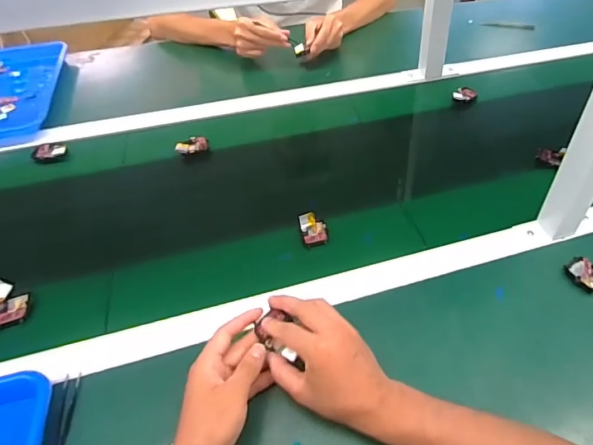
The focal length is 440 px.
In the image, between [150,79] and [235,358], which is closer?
[235,358]

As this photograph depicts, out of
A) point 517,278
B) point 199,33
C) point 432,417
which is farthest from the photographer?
point 199,33

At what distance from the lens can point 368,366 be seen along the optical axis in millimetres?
436

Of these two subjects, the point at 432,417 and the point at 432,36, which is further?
the point at 432,36

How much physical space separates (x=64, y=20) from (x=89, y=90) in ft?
2.364

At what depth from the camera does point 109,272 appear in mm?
610

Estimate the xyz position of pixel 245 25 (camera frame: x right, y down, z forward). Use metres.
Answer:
(-0.094, -0.381, 0.829)

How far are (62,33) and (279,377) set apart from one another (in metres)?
2.223

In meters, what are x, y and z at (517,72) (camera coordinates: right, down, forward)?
(0.461, -0.314, 0.827)

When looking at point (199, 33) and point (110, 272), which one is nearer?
point (110, 272)

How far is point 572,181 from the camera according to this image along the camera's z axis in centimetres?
49.1

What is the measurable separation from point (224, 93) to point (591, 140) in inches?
28.44

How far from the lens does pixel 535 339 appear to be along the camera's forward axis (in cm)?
47.8

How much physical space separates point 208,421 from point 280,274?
212 millimetres

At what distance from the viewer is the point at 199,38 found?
0.946 meters

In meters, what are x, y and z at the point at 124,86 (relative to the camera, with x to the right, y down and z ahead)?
(-0.348, -0.288, 0.951)

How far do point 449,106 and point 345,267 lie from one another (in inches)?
17.83

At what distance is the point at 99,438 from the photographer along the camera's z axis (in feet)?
1.658

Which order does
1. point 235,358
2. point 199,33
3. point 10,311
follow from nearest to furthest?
1. point 235,358
2. point 10,311
3. point 199,33

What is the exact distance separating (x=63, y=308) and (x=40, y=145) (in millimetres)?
324

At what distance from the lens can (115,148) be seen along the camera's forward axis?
775 mm

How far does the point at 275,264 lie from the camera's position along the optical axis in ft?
1.947

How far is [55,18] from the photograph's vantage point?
0.281 metres
